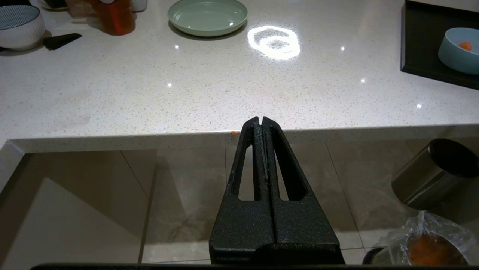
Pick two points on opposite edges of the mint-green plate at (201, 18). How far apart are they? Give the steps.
Real span ~ 18.9 cm
Endpoints: (168, 18), (246, 18)
Span in pixels = 246 - 168 = 78 px
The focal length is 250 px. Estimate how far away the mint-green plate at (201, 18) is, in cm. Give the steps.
Depth = focal length * real span / span in pixels = 250 * 18.9 / 78 = 60.6 cm
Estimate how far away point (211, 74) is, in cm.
48.7
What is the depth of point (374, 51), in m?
0.564
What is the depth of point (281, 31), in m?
0.609
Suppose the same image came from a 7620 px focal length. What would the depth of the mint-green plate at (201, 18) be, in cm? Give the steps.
Depth = focal length * real span / span in pixels = 7620 * 18.9 / 78 = 1846.4 cm
